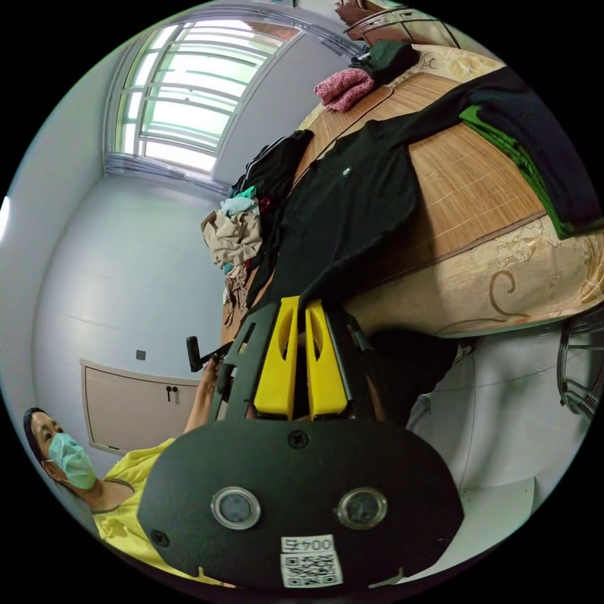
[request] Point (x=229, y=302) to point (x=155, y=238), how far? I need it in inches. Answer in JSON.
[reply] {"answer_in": 73.4}
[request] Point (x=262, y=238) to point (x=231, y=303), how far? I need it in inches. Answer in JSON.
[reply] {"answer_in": 28.2}
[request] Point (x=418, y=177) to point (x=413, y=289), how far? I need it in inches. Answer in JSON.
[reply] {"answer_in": 11.1}
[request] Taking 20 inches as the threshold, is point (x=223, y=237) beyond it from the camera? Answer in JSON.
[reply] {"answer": true}
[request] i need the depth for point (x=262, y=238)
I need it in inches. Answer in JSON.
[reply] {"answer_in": 40.0}
